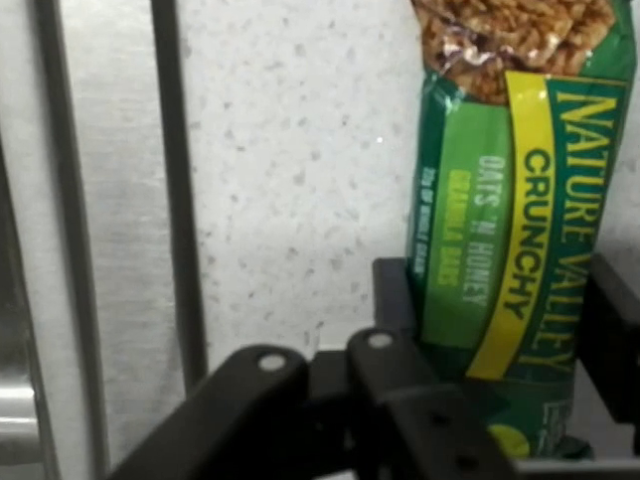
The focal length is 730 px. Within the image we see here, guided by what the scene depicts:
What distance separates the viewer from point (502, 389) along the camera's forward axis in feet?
0.54

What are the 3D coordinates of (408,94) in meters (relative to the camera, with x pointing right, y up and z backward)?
(0.023, 0.037, -0.185)

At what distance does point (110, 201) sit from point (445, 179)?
9.2 cm

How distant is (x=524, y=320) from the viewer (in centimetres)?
16.0

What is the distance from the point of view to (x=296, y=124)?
19.0 cm

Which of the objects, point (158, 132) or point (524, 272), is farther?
point (158, 132)

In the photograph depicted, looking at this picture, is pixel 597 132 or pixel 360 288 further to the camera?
pixel 360 288

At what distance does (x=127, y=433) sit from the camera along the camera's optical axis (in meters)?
0.22

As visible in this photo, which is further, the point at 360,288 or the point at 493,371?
the point at 360,288

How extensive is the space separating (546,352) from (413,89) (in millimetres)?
73

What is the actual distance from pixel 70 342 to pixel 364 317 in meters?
0.09

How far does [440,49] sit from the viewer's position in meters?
0.15

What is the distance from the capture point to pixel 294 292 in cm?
20.3

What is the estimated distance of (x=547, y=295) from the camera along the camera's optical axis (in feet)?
0.52

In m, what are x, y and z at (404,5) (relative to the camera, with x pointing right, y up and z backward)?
(0.021, 0.058, -0.179)

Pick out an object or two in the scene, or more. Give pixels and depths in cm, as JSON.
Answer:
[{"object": "bar", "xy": [501, 172], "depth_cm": 15.3}]

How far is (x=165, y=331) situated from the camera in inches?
8.20

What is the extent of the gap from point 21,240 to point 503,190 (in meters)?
0.13
